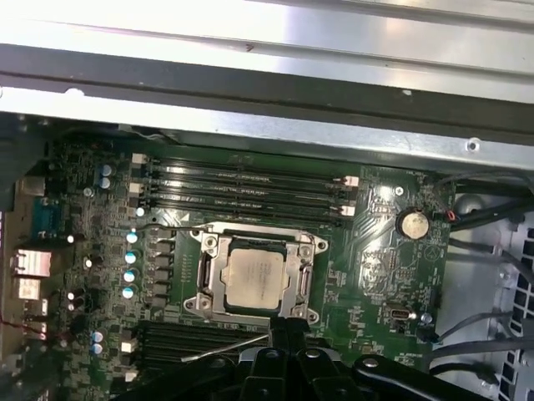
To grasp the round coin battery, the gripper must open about 25 millimeters.
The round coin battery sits 245 millimeters from the camera.
